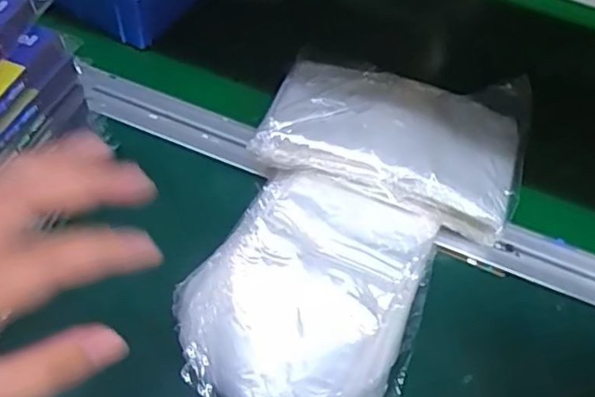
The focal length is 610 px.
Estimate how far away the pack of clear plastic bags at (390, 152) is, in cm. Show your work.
Endpoints: (282, 84), (521, 170)
Actual span ≈ 19.2 cm
Span in pixels = √((521 - 282)² + (170 - 84)²) = 254 px
Depth = focal length × actual span / span in pixels = 610 × 19.2 / 254 = 46.1 cm
